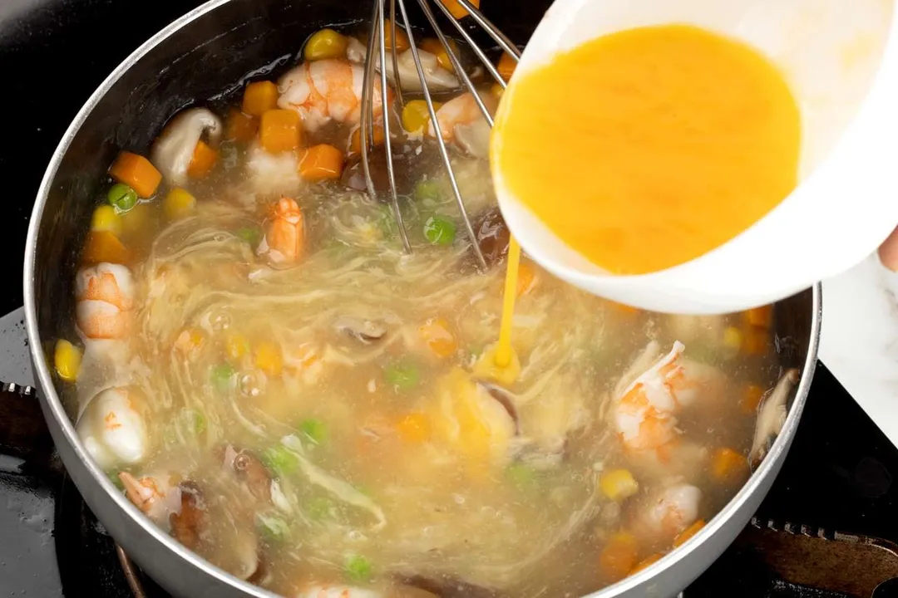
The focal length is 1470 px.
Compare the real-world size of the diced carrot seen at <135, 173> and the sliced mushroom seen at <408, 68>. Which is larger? the sliced mushroom
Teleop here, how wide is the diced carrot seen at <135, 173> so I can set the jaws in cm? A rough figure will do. 1 cm
